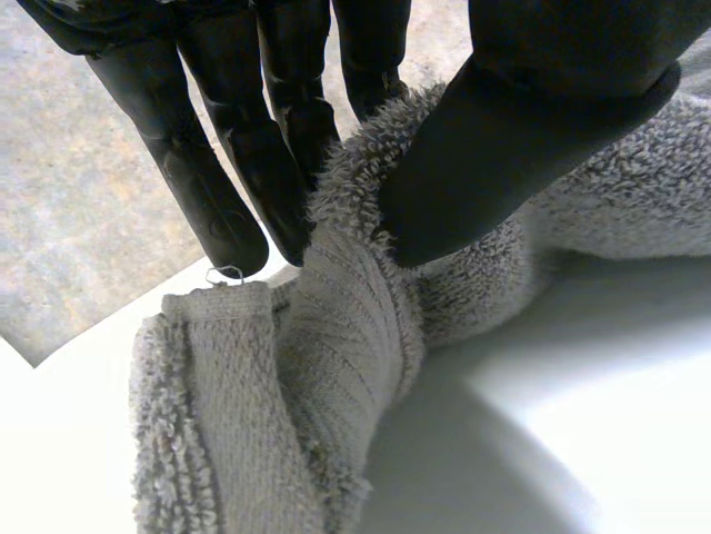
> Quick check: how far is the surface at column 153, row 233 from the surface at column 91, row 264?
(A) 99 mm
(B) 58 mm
(A) 99 mm
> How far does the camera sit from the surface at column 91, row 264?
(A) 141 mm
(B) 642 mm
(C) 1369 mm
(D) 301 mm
(B) 642 mm
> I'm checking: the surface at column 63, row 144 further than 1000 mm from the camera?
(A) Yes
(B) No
(B) No
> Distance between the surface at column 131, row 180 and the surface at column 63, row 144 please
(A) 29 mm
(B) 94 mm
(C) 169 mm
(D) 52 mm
(B) 94 mm
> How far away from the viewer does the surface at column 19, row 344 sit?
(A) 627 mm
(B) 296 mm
(A) 627 mm
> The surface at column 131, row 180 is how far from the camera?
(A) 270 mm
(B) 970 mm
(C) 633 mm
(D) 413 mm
(C) 633 mm
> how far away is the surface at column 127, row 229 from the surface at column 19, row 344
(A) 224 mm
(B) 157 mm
(A) 224 mm
